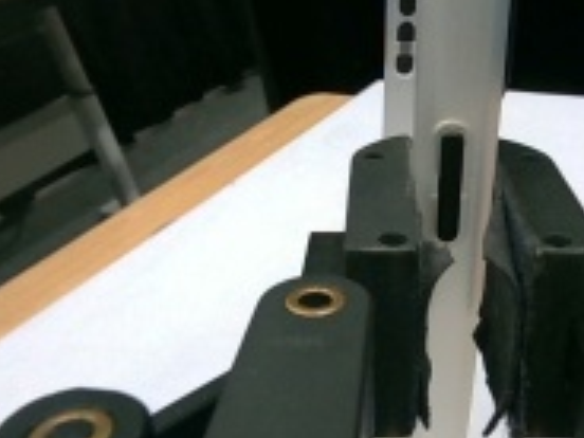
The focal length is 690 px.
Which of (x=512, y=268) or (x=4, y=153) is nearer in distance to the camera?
(x=512, y=268)

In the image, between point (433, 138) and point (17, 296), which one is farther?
point (17, 296)

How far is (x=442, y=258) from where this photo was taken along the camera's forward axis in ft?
0.312

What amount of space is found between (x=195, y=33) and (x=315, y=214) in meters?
2.218

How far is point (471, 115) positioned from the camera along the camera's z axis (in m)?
0.087

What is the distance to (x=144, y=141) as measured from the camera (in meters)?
2.489

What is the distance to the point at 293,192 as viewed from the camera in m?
0.509

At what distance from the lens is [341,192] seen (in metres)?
0.491

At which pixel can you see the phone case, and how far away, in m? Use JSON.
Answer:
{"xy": [449, 36], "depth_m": 0.083}

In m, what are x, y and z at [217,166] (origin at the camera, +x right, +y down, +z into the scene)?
(-0.062, -0.046, 0.625)

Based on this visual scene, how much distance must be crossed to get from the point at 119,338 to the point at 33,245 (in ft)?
5.712

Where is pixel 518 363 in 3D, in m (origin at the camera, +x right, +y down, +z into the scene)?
(0.029, 0.019, 0.085)

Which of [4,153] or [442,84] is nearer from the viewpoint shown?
[442,84]

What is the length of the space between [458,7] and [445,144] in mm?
17

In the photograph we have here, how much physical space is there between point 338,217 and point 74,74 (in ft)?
4.766

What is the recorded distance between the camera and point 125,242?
54.8cm

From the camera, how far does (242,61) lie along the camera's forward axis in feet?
8.954

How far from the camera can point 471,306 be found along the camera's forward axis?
0.098 meters
